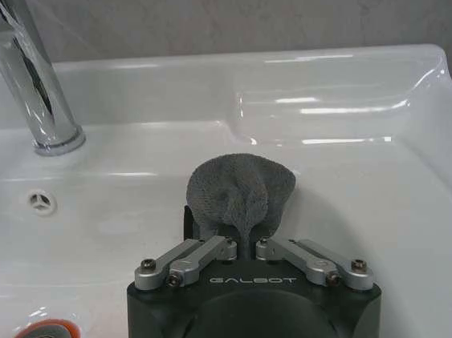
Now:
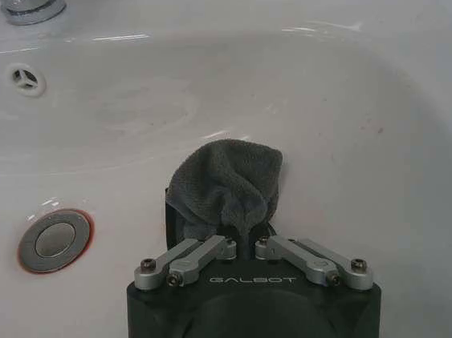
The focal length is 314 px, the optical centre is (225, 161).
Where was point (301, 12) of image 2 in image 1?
[277, 160]
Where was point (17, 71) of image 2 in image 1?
[34, 195]
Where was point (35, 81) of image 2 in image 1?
[48, 203]
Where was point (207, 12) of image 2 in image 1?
[201, 154]
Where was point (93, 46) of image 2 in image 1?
[102, 179]
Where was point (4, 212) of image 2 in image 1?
out of view
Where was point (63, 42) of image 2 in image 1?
[78, 174]
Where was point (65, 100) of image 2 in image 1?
[71, 220]
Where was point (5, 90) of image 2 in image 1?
[20, 209]
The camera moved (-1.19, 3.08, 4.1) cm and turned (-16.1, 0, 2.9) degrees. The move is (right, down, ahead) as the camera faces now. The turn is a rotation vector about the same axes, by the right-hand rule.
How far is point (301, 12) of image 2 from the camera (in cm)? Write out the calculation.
In image 1: (277, 160)
Lens distortion: small
With the camera's turn undone = (277, 160) rotated by (16.1, 0, -2.9) degrees = (277, 67)
Parallax in y = 67 − 12 = 55 px
Pixels from centre = 67 − 161 = -94 px
Depth = (focal length × move down − pixels from centre × move ahead) ÷ parallax = (314 × 3.08 − (-94) × 4.1) ÷ 55 = (967.12 − (-385.4)) ÷ 55 = 1352.52 ÷ 55 = 24.6 cm
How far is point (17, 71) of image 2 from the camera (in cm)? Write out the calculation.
In image 1: (34, 195)
Lens distortion: small
With the camera's turn undone = (34, 195) rotated by (16.1, 0, -2.9) degrees = (33, 116)
Parallax in y = 116 − 71 = 45 px
Pixels from centre = 116 − 161 = -45 px
Depth = (focal length × move down − pixels from centre × move ahead) ÷ parallax = (314 × 3.08 − (-45) × 4.1) ÷ 45 = (967.12 − (-184.5)) ÷ 45 = 1151.62 ÷ 45 = 25.6 cm
